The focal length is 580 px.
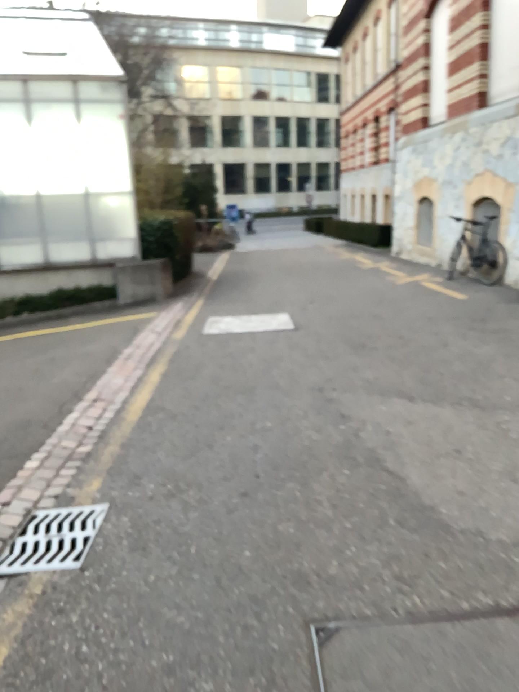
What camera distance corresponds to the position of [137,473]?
3.22 metres

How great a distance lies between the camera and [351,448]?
11.1ft

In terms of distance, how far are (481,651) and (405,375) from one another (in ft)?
9.81

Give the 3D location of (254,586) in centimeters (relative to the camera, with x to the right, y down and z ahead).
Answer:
(-2, 93, 218)

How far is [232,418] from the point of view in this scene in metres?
4.00

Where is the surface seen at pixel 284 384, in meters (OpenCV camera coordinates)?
(0.20, 0.37, 4.70)

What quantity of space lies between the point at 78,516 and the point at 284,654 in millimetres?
1339

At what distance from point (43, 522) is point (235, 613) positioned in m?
1.18

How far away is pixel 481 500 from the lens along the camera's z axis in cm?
272

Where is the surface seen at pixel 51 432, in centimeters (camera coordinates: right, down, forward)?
(-138, 63, 390)

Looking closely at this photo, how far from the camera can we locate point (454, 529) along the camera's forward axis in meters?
2.50

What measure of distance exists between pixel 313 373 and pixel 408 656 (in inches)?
126

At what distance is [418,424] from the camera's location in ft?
12.1

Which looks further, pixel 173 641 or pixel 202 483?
pixel 202 483

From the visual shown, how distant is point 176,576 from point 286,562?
44cm

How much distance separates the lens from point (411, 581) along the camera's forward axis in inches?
85.9

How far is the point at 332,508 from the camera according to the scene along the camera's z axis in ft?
8.96

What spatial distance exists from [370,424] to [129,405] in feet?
5.85

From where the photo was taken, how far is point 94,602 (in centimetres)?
215
